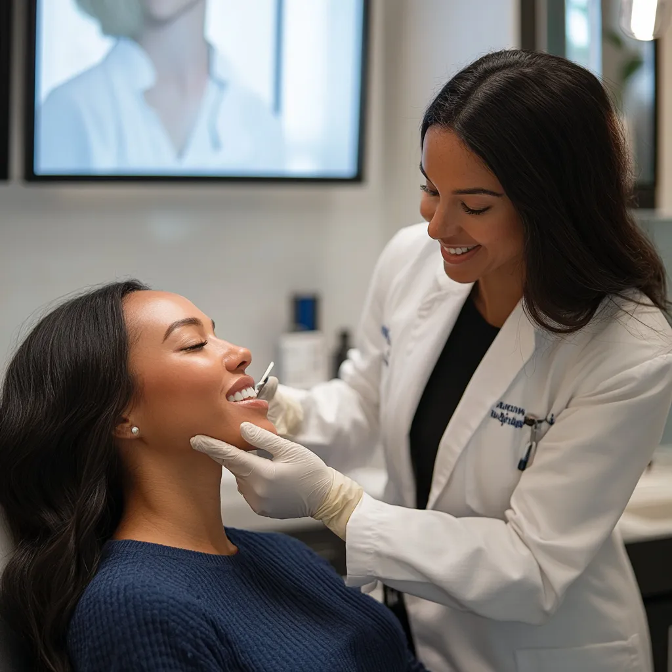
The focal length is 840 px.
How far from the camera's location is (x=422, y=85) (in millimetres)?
2268

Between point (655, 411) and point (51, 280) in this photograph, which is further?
point (51, 280)

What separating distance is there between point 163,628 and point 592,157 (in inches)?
32.6

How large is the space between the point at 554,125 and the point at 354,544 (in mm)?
643

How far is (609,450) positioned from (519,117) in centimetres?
48

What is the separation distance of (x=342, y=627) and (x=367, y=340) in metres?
0.59

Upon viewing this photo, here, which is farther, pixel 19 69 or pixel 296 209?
pixel 296 209

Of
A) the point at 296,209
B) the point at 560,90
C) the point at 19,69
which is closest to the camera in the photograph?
the point at 560,90

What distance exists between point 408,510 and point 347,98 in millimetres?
1382

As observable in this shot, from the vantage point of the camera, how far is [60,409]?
3.92 feet

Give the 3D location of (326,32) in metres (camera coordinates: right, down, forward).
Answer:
(-0.03, -0.80, 2.22)

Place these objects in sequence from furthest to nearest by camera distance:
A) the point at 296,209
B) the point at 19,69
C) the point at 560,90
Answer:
1. the point at 296,209
2. the point at 19,69
3. the point at 560,90

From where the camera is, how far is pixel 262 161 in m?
2.23

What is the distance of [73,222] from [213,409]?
1.13m

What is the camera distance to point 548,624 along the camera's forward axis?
133cm

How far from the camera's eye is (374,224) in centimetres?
251

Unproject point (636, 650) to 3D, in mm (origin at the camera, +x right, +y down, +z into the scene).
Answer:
(486, 507, 1357)

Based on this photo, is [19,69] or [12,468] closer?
[12,468]

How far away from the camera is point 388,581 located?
1.22 meters

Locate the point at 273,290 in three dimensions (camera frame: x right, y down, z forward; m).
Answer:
(-0.18, -0.13, 2.40)

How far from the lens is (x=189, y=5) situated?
205cm

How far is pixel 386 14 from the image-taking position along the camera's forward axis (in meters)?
2.40

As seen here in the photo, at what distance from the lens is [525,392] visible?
1308 millimetres
